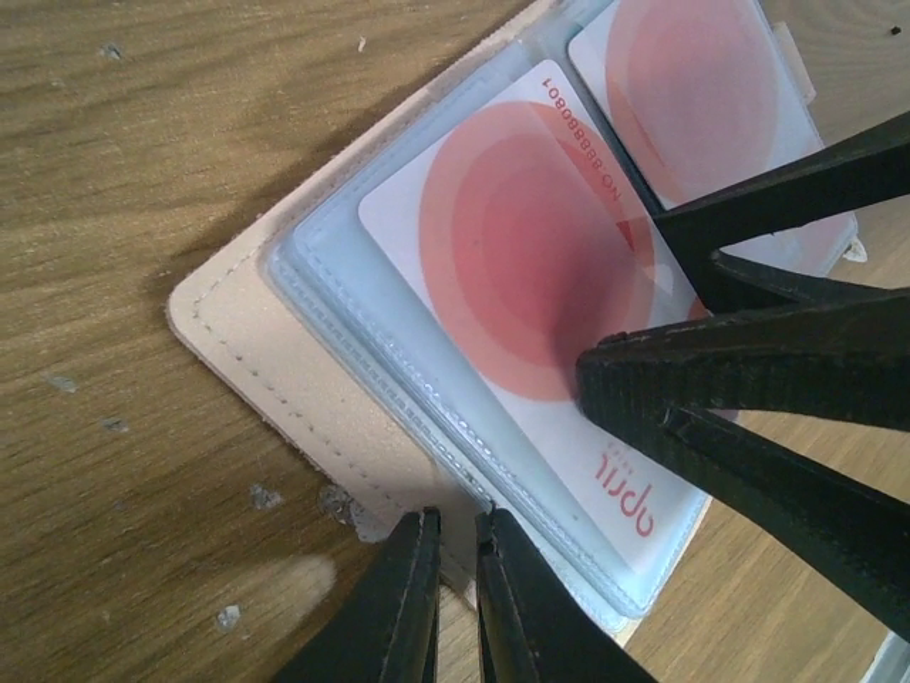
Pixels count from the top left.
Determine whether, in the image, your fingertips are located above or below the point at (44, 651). The fingertips appear above the point at (44, 651) in the image.
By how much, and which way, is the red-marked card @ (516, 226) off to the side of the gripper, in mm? Something like 11 mm to the right.
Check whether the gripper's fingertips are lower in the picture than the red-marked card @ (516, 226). Yes.
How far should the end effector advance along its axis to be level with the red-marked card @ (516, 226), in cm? The red-marked card @ (516, 226) is 2.9 cm ahead.
